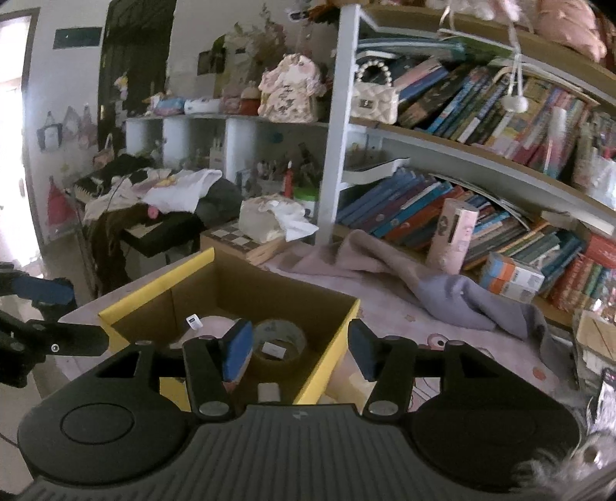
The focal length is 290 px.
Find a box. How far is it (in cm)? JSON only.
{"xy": [212, 282], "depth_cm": 45.6}
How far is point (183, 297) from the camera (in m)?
0.397
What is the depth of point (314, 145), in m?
0.924
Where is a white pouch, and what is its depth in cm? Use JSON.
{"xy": [268, 218], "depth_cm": 58.1}
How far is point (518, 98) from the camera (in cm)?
35.6
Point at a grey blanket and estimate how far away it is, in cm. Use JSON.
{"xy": [454, 300], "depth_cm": 49.5}
